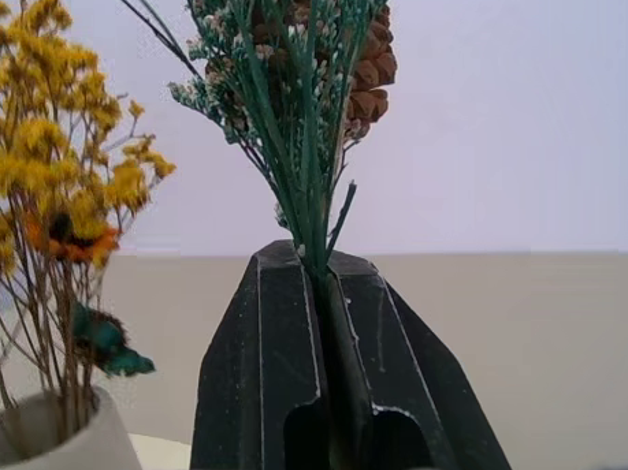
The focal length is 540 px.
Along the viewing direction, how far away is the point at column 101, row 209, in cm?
I'd estimate 17.8 cm.
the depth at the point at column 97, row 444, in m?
That's 0.212 m.
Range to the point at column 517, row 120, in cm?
Depth: 60.6 cm.
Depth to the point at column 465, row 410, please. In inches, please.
About 2.6 in from the camera.
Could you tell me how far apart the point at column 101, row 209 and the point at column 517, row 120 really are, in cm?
It's about 53.1 cm.
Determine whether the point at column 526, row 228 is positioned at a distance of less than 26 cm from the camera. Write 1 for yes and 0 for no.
0
